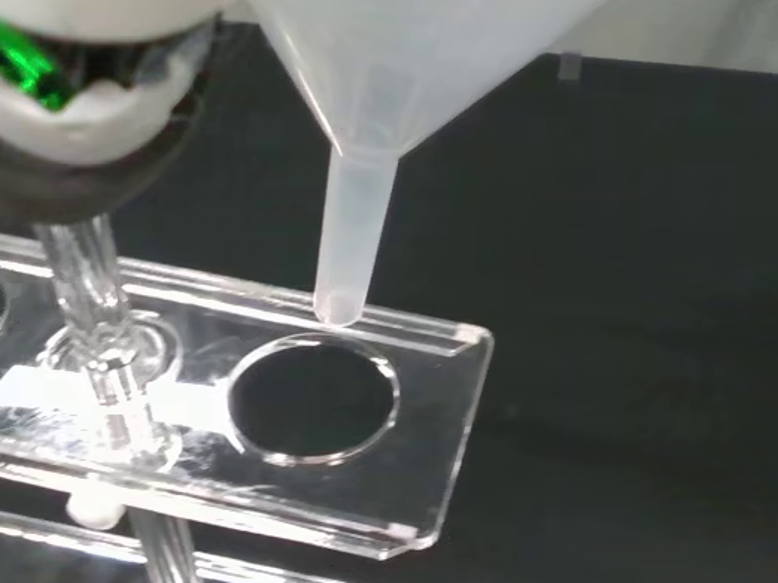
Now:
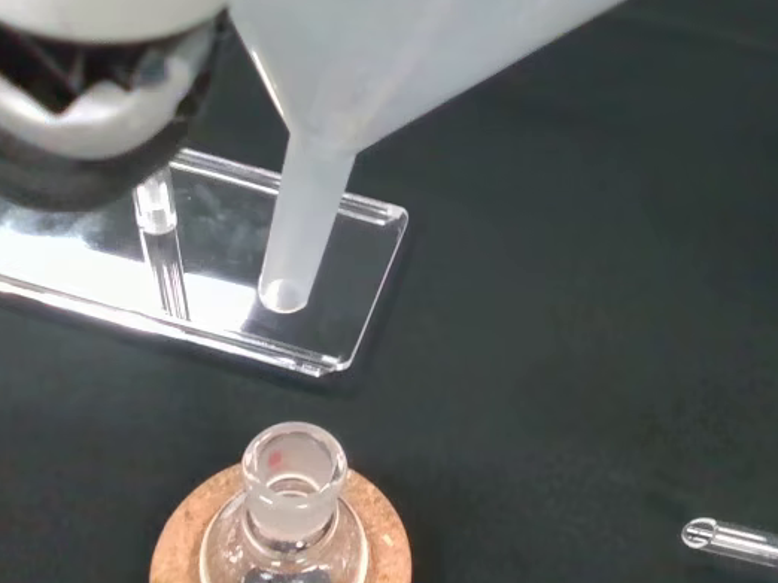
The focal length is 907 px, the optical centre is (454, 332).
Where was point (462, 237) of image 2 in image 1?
out of view
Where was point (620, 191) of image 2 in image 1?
[679, 546]
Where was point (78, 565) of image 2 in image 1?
out of view
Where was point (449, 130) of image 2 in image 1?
[487, 486]
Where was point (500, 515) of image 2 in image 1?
out of view
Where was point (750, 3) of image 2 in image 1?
out of view
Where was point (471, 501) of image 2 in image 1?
out of view
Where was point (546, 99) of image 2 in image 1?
[586, 434]
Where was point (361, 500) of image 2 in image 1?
out of view
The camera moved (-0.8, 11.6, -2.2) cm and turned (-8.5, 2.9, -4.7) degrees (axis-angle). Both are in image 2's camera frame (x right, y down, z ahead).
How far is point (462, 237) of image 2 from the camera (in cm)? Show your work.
In image 1: out of view, so can't triangulate
Estimated depth: about 43.7 cm
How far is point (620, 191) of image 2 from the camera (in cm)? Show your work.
In image 1: (679, 546)
Lens distortion: small
Corrected for the turn = (679, 546) rotated by (8.5, -2.9, 4.7) degrees = (614, 421)
Disparity in y = 421 - 191 = 230 px
Pixels from centre = 421 - 332 = 89 px
Depth = (focal length * move down - pixels from centre * move ahead) / disparity = (907 * 11.6 - 89 * (-2.2)) / 230 = (10521.2 - (-195.8)) / 230 = 10717 / 230 = 46.6 cm
